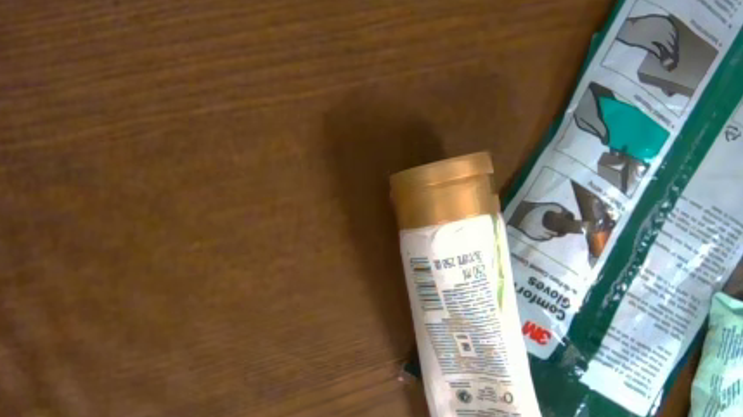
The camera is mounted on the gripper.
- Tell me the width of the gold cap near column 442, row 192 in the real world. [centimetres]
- Around 2.5 cm.
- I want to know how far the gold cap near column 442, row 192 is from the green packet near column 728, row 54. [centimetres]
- Around 17.6 cm.
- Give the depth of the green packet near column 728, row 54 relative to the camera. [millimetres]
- Around 286 mm.
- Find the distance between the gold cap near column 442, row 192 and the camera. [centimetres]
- Around 23.9 cm.
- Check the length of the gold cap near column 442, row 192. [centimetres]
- Around 4.3 cm.
